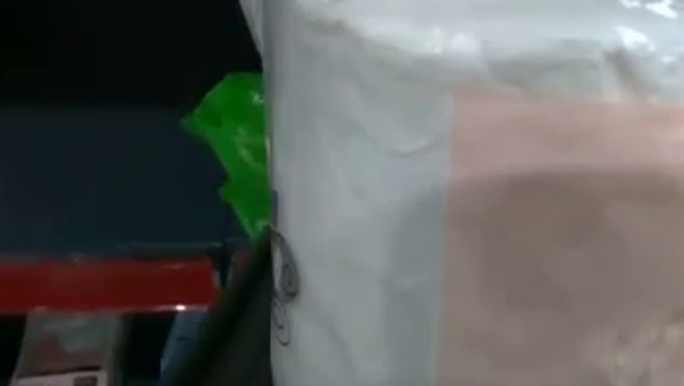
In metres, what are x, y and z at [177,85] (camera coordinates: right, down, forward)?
(-0.127, -0.084, 0.545)

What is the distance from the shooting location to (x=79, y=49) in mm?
579

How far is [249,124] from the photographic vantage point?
36.5 centimetres

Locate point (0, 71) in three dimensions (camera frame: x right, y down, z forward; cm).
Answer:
(-26.8, -9.5, 56.8)

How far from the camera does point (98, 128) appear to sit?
51.9 cm

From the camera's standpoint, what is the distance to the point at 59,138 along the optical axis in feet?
1.692

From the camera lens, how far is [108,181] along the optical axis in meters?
0.486

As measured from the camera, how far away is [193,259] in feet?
1.452

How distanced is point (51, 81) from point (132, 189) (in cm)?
14.1

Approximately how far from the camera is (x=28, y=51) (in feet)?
1.913

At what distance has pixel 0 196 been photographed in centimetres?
48.0

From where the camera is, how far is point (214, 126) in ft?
1.200

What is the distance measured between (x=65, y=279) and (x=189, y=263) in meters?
0.082

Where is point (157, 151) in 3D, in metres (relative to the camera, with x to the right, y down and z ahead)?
(-0.132, -0.029, 0.501)

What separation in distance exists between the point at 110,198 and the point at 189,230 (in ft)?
0.211
